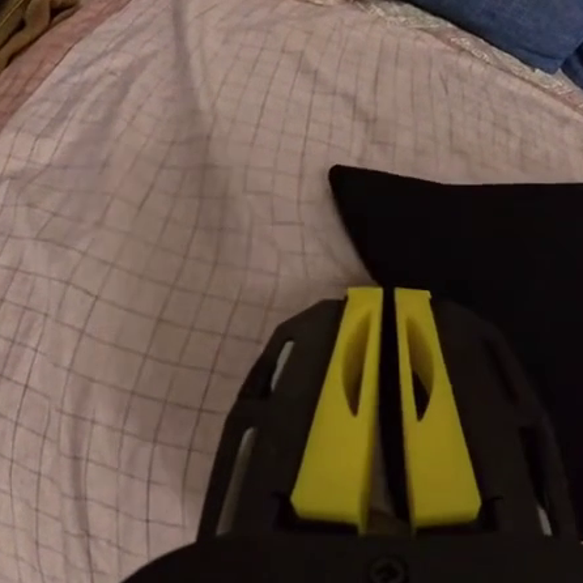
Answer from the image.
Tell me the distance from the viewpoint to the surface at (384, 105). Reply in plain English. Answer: Looks like 383 mm.
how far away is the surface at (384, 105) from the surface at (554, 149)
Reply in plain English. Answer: Somewhere around 273 mm.
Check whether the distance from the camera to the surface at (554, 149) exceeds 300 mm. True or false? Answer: True
